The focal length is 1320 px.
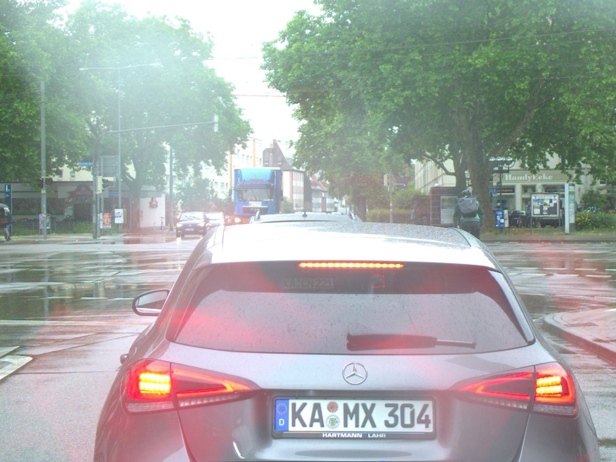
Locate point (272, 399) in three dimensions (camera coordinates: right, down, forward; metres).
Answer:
(-0.11, 0.53, 4.21)

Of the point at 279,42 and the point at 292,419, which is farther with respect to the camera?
the point at 279,42

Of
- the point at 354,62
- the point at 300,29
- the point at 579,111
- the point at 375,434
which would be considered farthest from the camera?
the point at 579,111

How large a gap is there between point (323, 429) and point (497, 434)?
1.81 feet

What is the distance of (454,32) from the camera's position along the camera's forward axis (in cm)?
6132

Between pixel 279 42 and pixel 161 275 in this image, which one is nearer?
pixel 161 275

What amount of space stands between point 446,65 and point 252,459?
57915 millimetres

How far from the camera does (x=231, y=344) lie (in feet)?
13.9

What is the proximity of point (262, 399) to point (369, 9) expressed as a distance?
6440 centimetres

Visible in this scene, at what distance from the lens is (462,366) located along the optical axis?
413 cm

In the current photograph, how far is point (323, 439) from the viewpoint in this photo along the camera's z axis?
4.21 metres

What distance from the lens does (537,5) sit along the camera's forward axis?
6053cm

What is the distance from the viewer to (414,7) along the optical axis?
197 ft

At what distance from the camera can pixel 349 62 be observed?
207 ft

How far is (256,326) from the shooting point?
4.25 m

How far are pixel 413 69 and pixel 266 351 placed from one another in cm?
5726

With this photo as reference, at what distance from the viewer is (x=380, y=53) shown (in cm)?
6143

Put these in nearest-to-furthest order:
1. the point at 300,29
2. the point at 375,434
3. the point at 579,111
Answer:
the point at 375,434 → the point at 300,29 → the point at 579,111

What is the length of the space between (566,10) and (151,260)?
55830mm

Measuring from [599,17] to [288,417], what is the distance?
189ft

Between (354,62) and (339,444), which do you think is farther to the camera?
(354,62)

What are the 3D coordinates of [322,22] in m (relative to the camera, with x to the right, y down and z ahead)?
(0.70, -10.48, 66.62)

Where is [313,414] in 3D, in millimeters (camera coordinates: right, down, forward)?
(19, 586, 4241)
